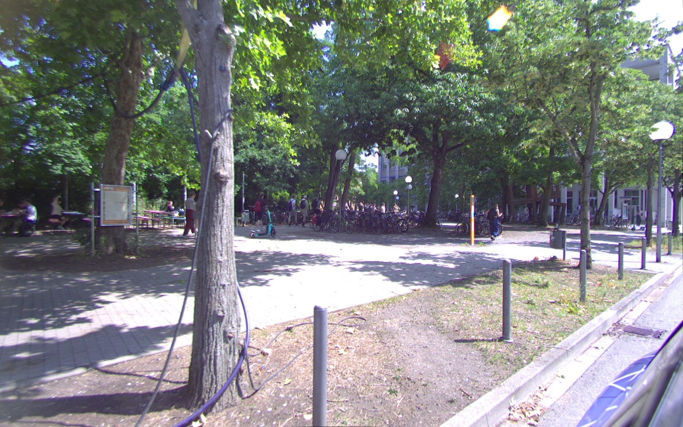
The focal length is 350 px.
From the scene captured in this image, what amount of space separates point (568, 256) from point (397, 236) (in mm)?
6599

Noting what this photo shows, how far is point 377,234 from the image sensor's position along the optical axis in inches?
655

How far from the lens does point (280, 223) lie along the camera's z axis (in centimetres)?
2410

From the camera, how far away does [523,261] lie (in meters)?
9.26

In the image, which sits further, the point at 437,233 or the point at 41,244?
the point at 437,233

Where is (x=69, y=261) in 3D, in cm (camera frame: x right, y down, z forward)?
(-552, 104, 728)

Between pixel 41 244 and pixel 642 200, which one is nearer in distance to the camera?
pixel 41 244

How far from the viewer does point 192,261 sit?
309 inches

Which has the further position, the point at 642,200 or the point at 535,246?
the point at 642,200

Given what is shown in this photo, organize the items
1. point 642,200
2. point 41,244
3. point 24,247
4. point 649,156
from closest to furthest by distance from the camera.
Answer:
1. point 24,247
2. point 41,244
3. point 649,156
4. point 642,200

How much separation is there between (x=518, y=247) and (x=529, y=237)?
555 centimetres

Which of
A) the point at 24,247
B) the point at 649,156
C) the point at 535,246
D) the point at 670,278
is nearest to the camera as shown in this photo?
the point at 670,278

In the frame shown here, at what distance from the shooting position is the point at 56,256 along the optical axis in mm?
8473

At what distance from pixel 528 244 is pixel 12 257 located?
15613mm

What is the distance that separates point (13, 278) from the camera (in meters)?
5.87

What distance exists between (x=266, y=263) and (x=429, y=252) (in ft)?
16.0

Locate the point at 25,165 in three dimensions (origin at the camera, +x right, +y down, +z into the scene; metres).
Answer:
(-17.69, -2.42, 20.07)

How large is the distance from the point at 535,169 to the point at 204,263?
23.7 meters

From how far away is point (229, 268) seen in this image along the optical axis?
7237 mm

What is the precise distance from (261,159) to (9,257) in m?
16.5

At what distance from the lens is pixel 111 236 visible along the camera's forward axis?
1288 centimetres

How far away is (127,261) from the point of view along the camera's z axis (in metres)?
7.67

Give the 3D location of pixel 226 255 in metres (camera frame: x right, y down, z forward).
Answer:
(-2.81, 1.12, 8.97)
